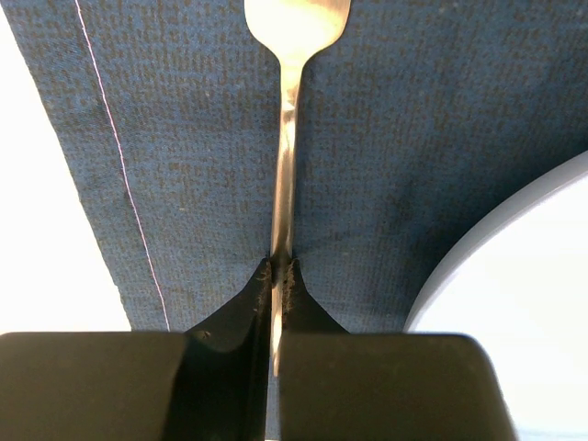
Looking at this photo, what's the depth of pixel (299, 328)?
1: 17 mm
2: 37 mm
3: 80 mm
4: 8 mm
3: 80 mm
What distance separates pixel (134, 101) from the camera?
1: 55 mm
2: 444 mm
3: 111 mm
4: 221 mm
3: 111 mm
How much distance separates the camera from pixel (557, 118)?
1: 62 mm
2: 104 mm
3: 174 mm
2: 104 mm
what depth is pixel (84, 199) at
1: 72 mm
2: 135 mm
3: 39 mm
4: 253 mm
2: 135 mm
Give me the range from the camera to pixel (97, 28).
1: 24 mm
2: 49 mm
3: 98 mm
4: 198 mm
3: 98 mm
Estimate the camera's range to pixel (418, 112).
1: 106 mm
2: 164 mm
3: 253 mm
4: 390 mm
1: 106 mm
